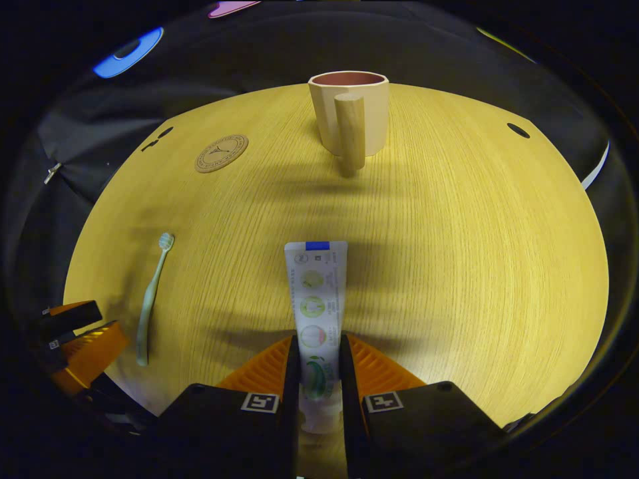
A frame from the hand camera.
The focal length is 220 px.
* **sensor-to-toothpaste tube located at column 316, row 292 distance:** 11.6 centimetres
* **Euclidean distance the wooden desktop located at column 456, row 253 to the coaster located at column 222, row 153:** 32.7 centimetres
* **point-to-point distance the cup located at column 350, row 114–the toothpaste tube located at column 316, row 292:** 14.3 centimetres
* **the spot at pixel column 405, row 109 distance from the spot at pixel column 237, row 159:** 27.6 centimetres
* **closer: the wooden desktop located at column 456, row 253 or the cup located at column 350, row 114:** the cup
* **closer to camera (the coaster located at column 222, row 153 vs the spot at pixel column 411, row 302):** the spot at pixel column 411, row 302
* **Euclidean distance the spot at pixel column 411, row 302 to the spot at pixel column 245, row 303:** 13.3 centimetres
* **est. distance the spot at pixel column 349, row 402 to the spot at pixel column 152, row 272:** 25.3 centimetres
